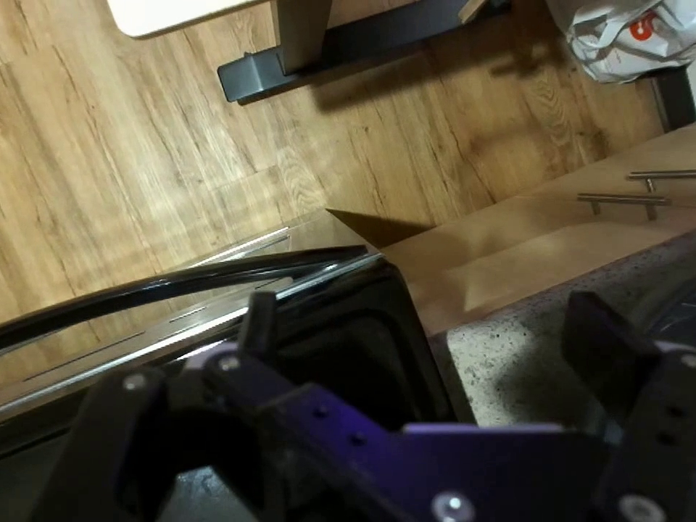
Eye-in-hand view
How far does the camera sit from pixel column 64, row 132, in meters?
1.191 m
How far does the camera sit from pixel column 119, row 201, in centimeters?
122.4 cm
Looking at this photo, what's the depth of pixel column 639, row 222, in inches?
27.2 in
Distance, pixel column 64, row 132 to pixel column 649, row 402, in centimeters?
133.9 cm
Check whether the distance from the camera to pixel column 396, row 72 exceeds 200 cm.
No
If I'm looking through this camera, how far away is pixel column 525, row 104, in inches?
50.8 in
